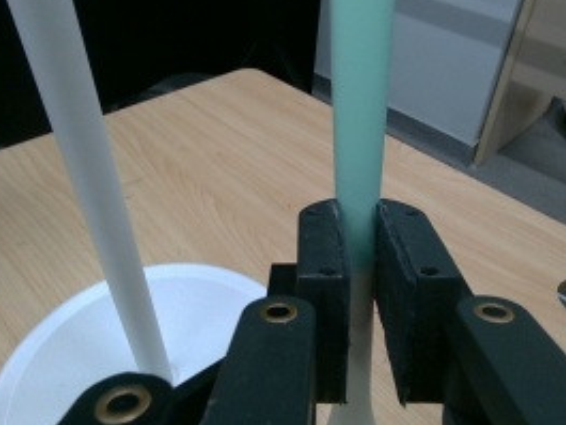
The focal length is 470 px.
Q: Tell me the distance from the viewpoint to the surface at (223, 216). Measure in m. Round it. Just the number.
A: 0.46
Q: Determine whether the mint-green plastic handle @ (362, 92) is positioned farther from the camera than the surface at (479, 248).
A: No.
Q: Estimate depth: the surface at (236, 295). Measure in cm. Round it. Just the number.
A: 37
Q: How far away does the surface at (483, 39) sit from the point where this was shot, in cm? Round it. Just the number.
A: 133
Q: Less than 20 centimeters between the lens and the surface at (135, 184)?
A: No.
